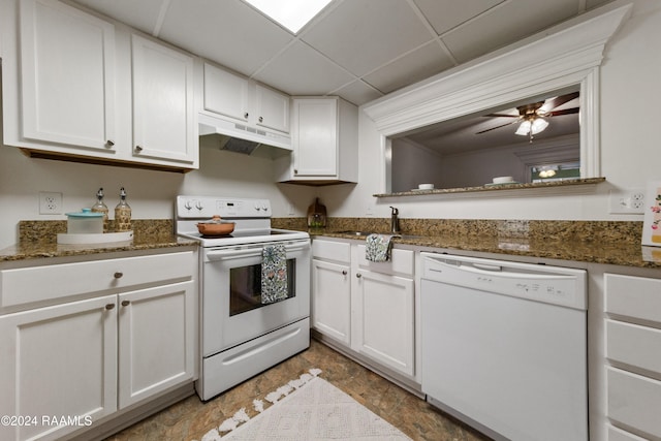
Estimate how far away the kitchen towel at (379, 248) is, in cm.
157.0
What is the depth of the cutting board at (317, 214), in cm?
269.1
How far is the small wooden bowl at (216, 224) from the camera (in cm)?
169.6
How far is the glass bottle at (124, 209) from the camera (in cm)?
155.1
